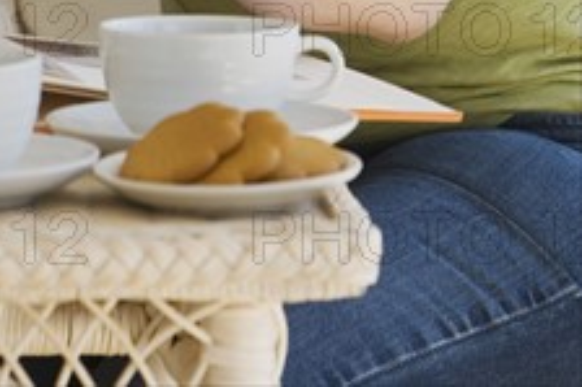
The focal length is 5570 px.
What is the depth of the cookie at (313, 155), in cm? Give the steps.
Endpoints: (279, 159), (346, 159)
Actual size ≈ 2.9 cm
Size in pixels = 346 − 279 = 67 px
Depth = focal length × actual size ÷ size in pixels = 5570 × 2.9 ÷ 67 = 241.1 cm
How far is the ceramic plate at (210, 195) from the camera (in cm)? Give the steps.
Endpoints: (94, 176), (360, 173)
Actual size ≈ 11.5 cm
Size in pixels = √((360 − 94)² + (176 − 173)²) = 266 px
Depth = focal length × actual size ÷ size in pixels = 5570 × 11.5 ÷ 266 = 240.8 cm
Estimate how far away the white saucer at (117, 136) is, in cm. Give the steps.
Endpoints: (44, 126), (356, 126)
Actual size ≈ 14.0 cm
Size in pixels = 356 − 44 = 312 px
Depth = focal length × actual size ÷ size in pixels = 5570 × 14.0 ÷ 312 = 249.9 cm
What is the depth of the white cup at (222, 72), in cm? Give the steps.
Endpoints: (106, 90), (339, 48)
Actual size ≈ 10.6 cm
Size in pixels = √((339 − 106)² + (90 − 48)²) = 237 px
Depth = focal length × actual size ÷ size in pixels = 5570 × 10.6 ÷ 237 = 249.1 cm
